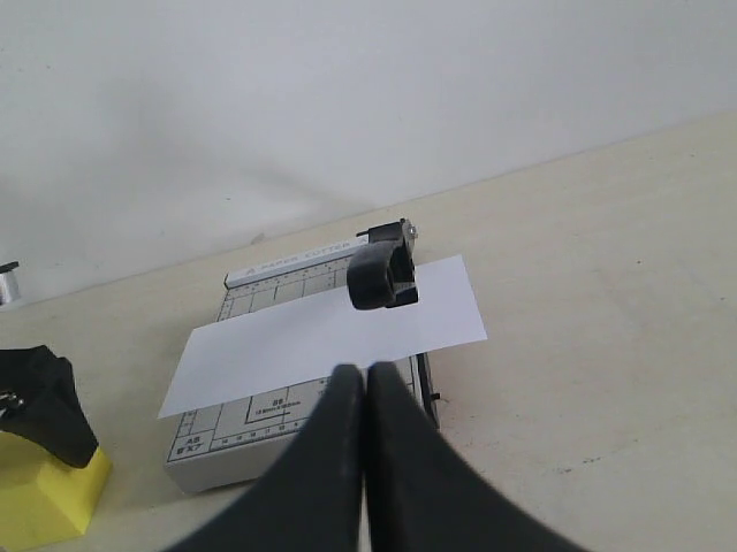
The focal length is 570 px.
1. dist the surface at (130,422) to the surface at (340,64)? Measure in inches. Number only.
15.7
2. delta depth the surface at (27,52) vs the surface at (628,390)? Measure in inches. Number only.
8.9
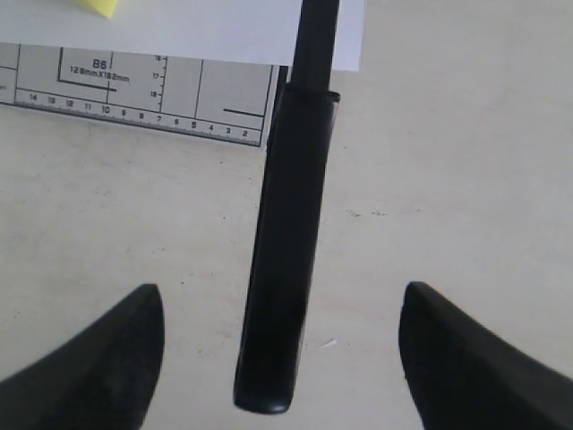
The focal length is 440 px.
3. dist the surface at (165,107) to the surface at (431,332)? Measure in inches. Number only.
8.2
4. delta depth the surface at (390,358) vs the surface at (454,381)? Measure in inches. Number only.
9.3
